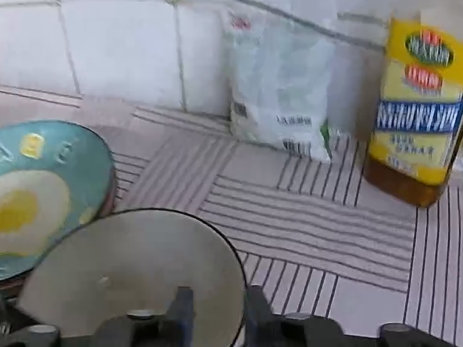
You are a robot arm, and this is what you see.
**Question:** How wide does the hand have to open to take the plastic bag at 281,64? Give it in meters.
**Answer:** 0.088 meters

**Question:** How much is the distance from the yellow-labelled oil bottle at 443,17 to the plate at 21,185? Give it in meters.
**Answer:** 0.377 meters

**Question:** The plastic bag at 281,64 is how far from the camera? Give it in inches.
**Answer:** 14.6 inches

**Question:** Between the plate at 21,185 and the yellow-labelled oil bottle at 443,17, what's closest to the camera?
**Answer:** The yellow-labelled oil bottle

